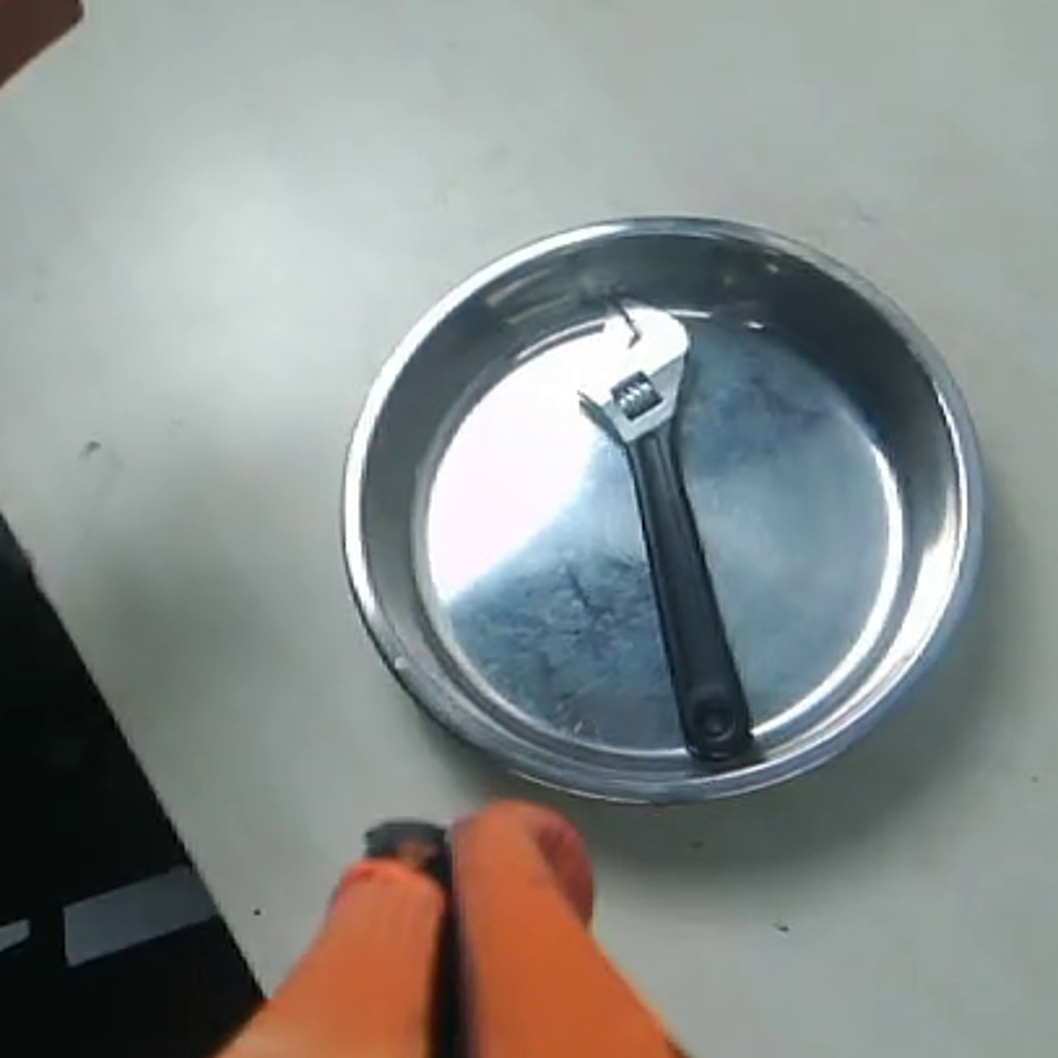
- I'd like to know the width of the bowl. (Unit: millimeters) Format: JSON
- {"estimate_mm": 238}
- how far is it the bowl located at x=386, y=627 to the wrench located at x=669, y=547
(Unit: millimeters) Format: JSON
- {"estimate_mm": 112}
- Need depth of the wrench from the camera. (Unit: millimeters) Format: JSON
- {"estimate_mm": 489}
